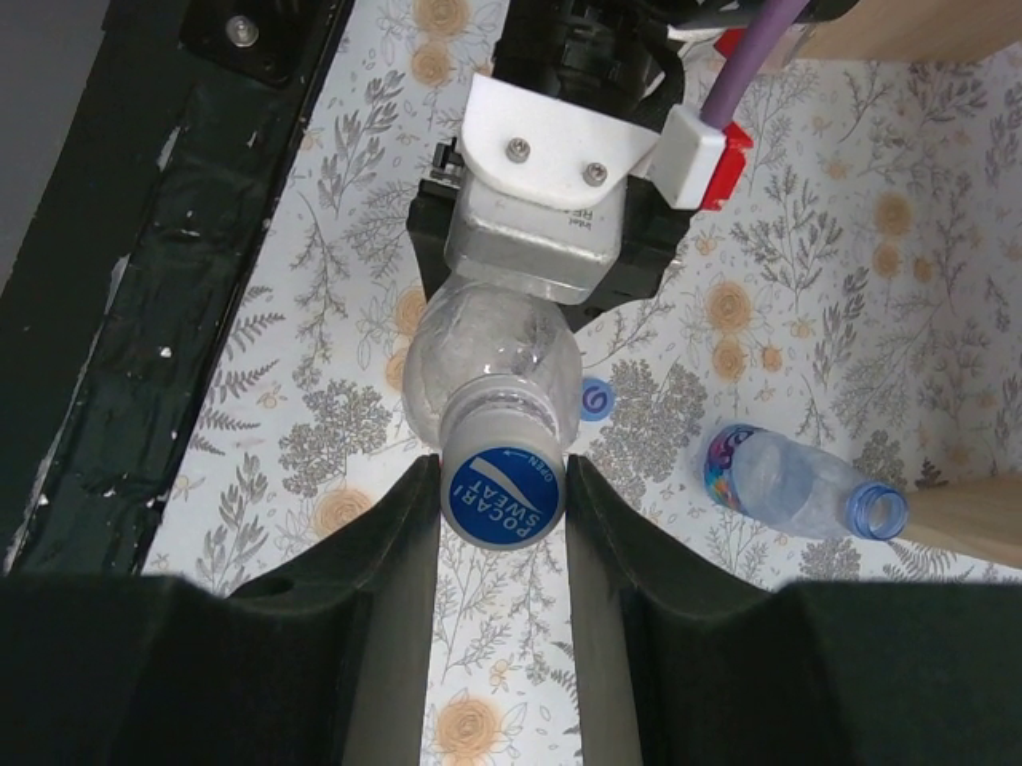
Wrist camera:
**Question:** Does the blue label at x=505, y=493 have a width below 1 centimeter? Reply YES or NO.
**Answer:** NO

**Question:** With respect to the bottle at x=491, y=386, what is the relative position of the blue label at x=505, y=493 along the camera's left/right, up/down and forward/back axes? No need to be exact.
**Answer:** right 0 centimeters, down 2 centimeters, back 2 centimeters

